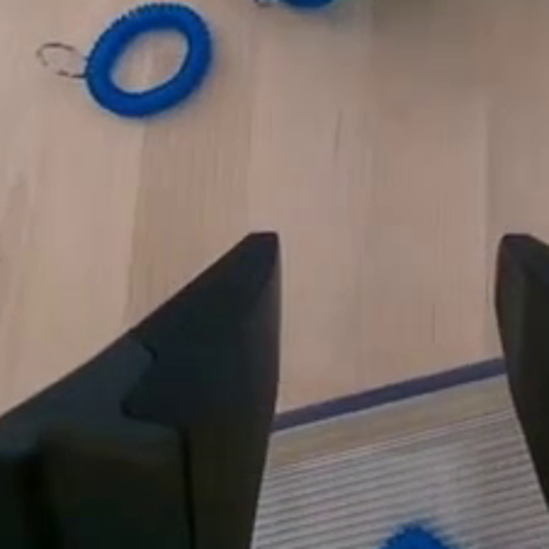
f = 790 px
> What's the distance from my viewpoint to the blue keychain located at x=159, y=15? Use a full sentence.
From the viewpoint of this photo, the blue keychain located at x=159, y=15 is 335 mm away.
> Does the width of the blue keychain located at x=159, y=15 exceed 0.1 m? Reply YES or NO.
NO
